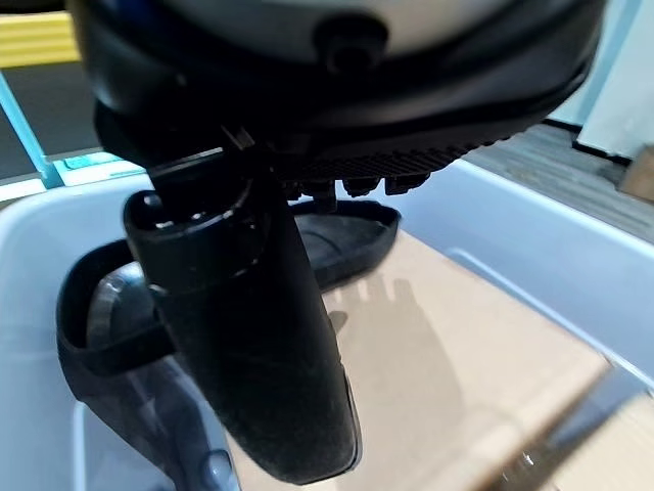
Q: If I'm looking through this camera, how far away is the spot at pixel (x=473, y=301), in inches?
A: 9.7 in
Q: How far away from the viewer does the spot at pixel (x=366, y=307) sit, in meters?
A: 0.248 m
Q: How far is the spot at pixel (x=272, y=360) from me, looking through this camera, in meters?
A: 0.060 m
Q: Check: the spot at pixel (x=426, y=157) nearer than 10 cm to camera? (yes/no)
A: yes
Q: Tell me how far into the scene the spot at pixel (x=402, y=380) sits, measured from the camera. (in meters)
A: 0.199 m
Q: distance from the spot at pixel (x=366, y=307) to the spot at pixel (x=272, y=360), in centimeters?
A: 19.4 cm
